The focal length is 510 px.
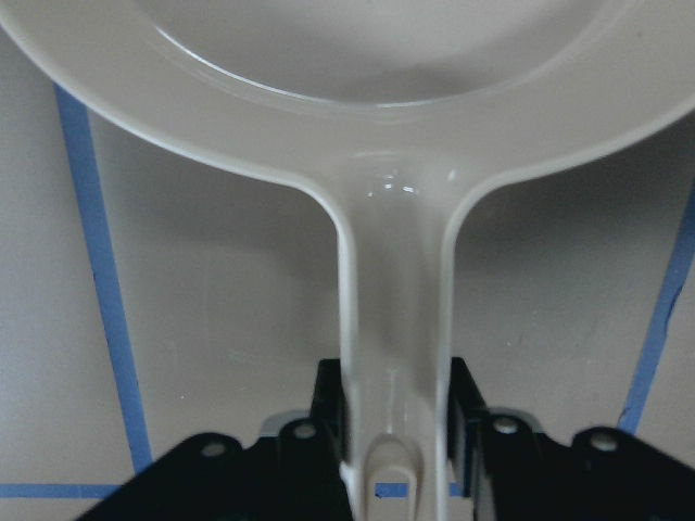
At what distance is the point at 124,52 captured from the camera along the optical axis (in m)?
0.153

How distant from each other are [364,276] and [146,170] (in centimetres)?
9.6

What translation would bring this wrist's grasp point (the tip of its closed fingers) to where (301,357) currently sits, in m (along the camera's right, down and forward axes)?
(-0.036, 0.005, 0.066)

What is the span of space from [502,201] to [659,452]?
4.61 inches

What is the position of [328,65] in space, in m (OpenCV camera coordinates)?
(-0.010, -0.067, 0.175)

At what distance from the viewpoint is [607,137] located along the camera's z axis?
0.444ft

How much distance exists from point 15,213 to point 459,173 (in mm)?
168

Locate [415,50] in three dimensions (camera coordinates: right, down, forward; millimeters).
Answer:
(20, -71, 173)

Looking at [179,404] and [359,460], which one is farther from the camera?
[179,404]

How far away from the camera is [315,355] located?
0.225 metres

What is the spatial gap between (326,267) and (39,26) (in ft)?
0.400

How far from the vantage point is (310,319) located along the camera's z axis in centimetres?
21.8

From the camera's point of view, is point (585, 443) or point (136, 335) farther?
point (136, 335)

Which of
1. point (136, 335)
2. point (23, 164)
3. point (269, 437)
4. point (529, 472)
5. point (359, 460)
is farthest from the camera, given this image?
point (136, 335)

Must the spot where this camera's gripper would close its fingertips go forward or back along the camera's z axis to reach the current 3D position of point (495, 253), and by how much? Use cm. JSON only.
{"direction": "forward", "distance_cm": 4.9}

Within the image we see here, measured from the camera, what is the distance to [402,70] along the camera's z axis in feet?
0.578

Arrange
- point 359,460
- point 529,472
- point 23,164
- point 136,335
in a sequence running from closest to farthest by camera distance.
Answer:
point 529,472
point 359,460
point 23,164
point 136,335

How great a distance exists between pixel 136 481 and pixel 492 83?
16.1cm

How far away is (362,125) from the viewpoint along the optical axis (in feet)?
0.589

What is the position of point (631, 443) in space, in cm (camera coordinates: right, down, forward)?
(5.5, 3.7, 10.2)

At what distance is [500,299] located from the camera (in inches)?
8.54

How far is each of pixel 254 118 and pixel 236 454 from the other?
0.354ft

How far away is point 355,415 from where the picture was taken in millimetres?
148

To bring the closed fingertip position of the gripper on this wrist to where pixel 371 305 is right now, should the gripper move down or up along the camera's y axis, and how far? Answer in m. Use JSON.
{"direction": "up", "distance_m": 0.024}

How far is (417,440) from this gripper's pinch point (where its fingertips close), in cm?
2.2

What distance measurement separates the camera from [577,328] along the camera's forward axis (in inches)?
8.83
